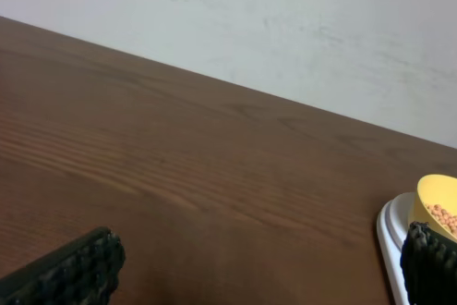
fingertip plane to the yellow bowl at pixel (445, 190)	8.5in
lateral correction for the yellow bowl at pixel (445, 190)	right
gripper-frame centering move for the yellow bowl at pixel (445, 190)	right: 8.3in, down: 5.3in
